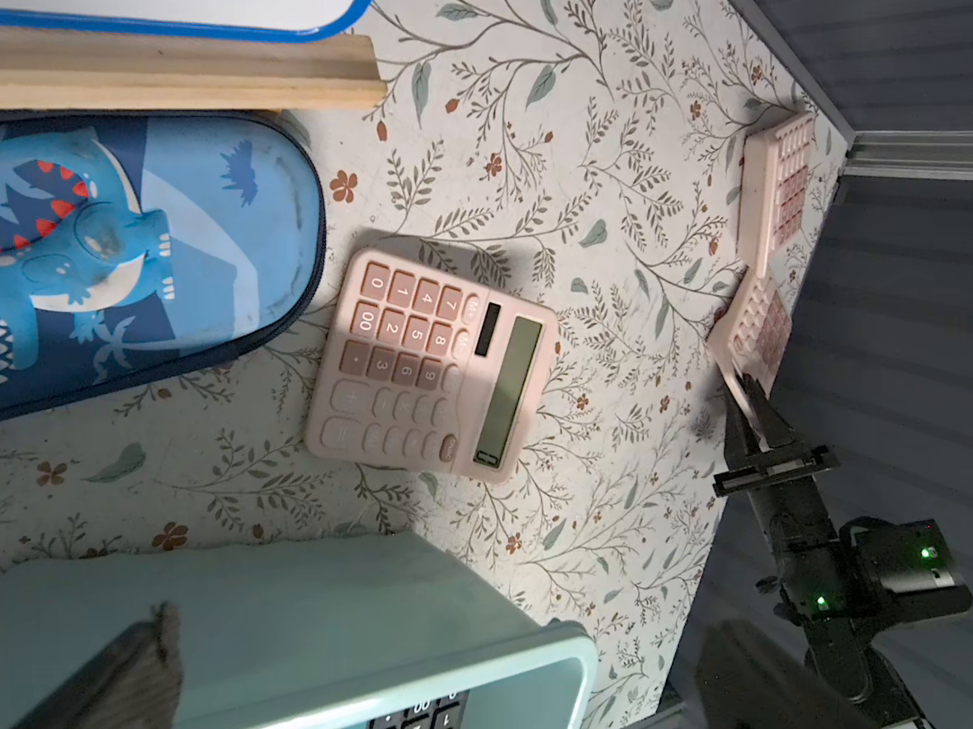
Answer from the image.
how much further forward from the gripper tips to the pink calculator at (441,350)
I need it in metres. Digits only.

0.239

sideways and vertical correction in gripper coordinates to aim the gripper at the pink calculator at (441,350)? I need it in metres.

0.006 right; 0.075 down

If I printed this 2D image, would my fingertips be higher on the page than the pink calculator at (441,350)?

no

